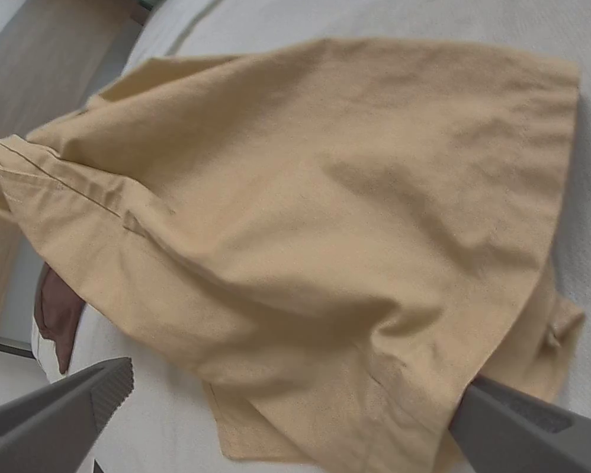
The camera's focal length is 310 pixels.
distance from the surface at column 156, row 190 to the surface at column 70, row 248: 76 mm
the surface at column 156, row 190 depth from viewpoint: 185 mm
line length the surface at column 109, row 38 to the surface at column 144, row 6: 272 mm
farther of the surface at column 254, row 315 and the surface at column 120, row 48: the surface at column 120, row 48
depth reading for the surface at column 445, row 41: 124 mm
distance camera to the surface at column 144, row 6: 1051 mm
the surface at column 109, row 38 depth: 948 mm
